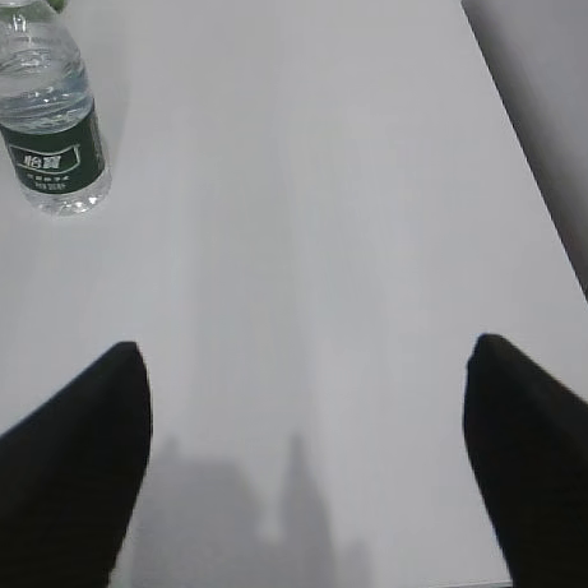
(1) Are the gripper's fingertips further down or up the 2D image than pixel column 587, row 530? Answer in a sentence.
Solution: The gripper's fingertips are further up in the 2D image.
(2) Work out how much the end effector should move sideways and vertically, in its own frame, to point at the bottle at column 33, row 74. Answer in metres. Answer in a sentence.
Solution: Go 0.144 m left and 0.023 m up.
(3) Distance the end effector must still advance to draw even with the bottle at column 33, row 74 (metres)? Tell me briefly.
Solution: About 0.252 m.
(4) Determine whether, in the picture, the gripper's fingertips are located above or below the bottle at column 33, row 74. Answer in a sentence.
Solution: The gripper's fingertips appear below the bottle at column 33, row 74 in the picture.
